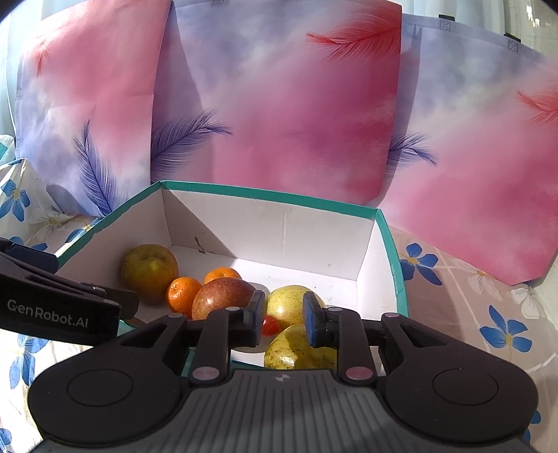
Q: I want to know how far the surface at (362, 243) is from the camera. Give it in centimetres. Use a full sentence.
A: The depth at the surface at (362, 243) is 29.8 centimeters.
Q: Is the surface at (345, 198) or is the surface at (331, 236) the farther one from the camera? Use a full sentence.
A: Comparing the surface at (331, 236) and the surface at (345, 198), the more distant object is the surface at (345, 198).
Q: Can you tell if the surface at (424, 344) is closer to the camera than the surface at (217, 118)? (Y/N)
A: Y
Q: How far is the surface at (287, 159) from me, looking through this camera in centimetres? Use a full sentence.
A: The camera sees the surface at (287, 159) at a depth of 42.1 centimeters.
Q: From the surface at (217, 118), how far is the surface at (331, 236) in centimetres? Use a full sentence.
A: A straight line from the surface at (217, 118) to the surface at (331, 236) would be 26.8 centimeters long.
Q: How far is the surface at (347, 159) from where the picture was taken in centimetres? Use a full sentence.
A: The surface at (347, 159) lies at roughly 41.1 centimeters from the camera.
